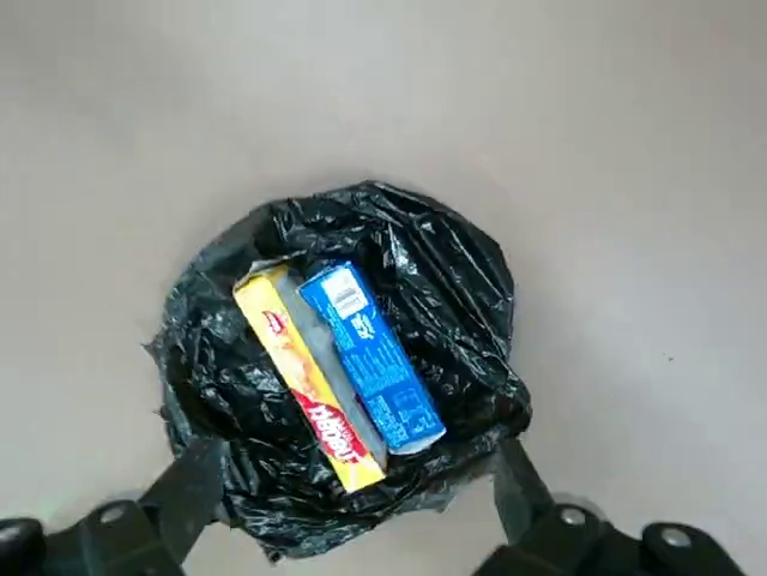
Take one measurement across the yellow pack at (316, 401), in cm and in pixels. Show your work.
Real size ≈ 20.3 cm
Endpoints: (256, 272), (358, 489)
Size in the image = √((358 − 256)² + (489 − 272)²) = 240 px
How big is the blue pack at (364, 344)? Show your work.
Real size ≈ 18.4 cm
Endpoints: (323, 272), (423, 448)
Size in the image = √((423 − 323)² + (448 − 272)²) = 202 px
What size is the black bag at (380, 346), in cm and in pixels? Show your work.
Real size ≈ 34.4 cm
Endpoints: (167, 424), (512, 299)
Size in the image = √((512 − 167)² + (424 − 299)²) = 367 px
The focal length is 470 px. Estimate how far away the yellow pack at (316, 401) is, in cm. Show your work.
Distance = focal length × real size / size in the image = 470 × 20.3 / 240 = 39.8 cm
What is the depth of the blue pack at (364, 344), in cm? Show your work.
Distance = focal length × real size / size in the image = 470 × 18.4 / 202 = 42.8 cm
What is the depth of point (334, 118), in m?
0.409
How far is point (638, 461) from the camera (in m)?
0.477
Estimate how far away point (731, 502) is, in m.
0.481
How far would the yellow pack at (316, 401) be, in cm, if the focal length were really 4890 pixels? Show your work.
Distance = focal length × real size / size in the image = 4890 × 20.3 / 240 = 413.6 cm
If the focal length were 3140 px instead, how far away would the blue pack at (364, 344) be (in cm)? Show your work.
Distance = focal length × real size / size in the image = 3140 × 18.4 / 202 = 286.0 cm
